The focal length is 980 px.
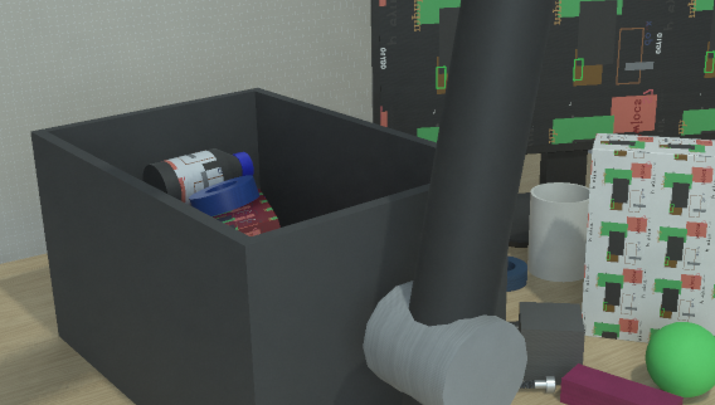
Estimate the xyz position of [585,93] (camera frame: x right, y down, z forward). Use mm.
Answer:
(289, -138, 1234)

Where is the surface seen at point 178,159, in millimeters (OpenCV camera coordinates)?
(-178, -43, 970)

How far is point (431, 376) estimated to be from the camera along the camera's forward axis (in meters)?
0.64

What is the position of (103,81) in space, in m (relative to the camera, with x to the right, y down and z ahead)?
(-0.344, -0.165, 1.323)

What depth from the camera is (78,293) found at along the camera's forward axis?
0.93 meters

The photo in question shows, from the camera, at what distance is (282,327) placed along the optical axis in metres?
0.69

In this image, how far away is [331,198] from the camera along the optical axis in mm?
1003

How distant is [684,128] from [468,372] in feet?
2.48

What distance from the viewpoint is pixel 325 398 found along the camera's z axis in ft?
2.43

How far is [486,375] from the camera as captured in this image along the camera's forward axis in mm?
649

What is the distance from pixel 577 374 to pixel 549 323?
0.05m

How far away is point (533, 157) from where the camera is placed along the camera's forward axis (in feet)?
5.07

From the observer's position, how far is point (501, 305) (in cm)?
84.7

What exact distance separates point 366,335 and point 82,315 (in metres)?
0.37

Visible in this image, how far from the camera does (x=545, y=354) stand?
890 millimetres
